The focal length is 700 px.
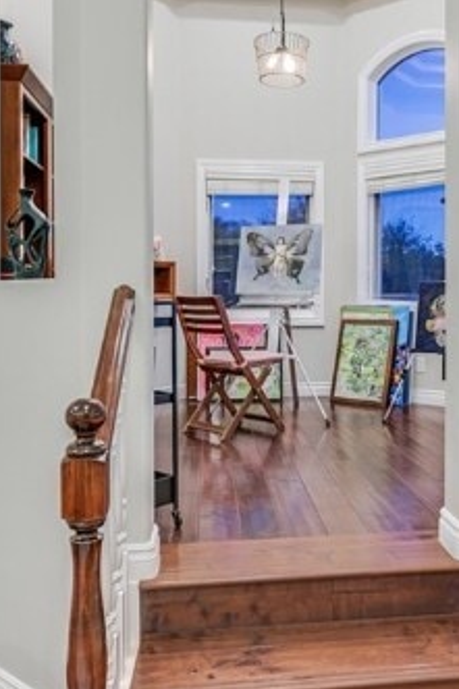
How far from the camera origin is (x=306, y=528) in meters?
2.70

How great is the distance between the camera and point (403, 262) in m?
5.43

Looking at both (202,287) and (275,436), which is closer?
(275,436)

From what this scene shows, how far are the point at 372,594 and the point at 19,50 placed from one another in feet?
11.5

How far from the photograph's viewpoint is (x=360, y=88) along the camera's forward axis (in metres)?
5.42

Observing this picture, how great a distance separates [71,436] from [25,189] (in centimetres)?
141

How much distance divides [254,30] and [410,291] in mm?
2433

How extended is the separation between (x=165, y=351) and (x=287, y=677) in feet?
11.6

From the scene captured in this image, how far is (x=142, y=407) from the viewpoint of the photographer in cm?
238

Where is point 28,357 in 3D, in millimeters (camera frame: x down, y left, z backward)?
(35, 694, -2573)

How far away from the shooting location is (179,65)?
5441 millimetres

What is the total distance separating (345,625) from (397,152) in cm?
396

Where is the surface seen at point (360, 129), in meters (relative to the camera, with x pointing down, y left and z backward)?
(-1.74, -1.06, -5.47)

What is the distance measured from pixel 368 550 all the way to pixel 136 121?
5.40ft

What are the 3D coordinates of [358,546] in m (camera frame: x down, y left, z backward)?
(0.70, -0.46, -2.49)

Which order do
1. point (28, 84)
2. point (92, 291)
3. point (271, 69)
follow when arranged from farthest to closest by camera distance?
point (271, 69) > point (28, 84) > point (92, 291)

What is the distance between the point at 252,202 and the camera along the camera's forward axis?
5622mm

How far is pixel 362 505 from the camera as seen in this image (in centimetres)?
296

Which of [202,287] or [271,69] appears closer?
[271,69]

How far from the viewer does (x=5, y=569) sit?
2720 mm

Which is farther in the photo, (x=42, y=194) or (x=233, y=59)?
(x=233, y=59)

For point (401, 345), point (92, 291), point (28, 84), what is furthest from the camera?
point (401, 345)

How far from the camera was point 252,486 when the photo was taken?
331 cm
